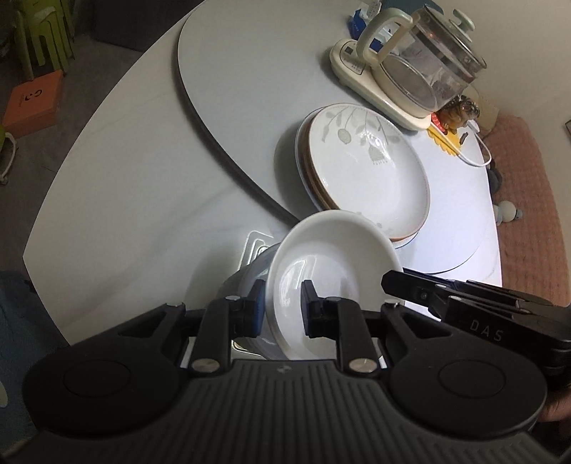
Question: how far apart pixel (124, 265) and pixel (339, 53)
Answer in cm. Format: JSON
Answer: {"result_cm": 46}

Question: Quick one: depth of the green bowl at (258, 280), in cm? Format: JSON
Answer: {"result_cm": null}

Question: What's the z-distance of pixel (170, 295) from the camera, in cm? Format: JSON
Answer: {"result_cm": 24}

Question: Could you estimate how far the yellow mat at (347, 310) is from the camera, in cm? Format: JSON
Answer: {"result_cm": null}

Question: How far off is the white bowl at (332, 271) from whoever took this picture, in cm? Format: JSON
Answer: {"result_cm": 19}

